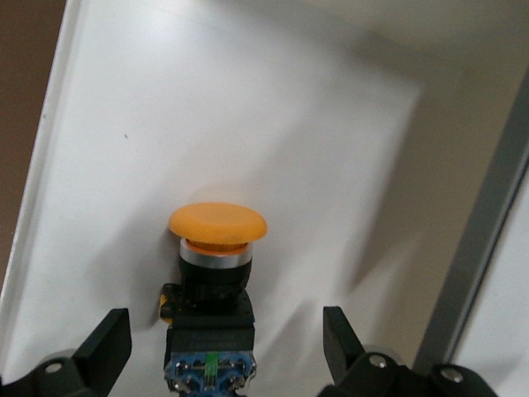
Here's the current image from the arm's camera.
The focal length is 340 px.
To point directly at the yellow-capped button, which way does the arm need to shift in the wrist camera view, upward or downward? -> Up
